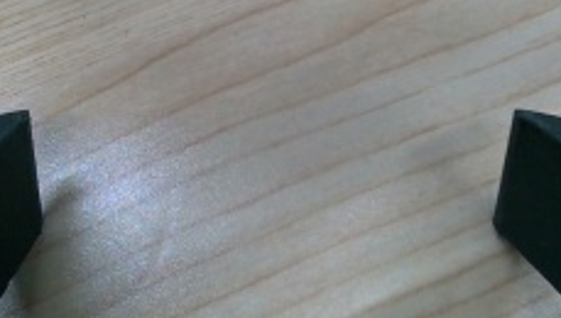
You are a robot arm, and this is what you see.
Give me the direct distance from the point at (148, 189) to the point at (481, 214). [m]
approx 0.072 meters
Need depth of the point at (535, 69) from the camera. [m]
Estimated at 0.137 meters.
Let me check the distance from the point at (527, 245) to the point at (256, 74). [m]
0.068 meters
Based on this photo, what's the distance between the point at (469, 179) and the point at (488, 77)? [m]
roughly 0.028 meters
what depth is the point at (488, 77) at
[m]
Looks like 0.135 meters.
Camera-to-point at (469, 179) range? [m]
It's roughly 0.124 meters from the lens.
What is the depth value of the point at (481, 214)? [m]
Around 0.121 meters.
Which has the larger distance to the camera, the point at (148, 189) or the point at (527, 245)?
The more distant is the point at (148, 189).
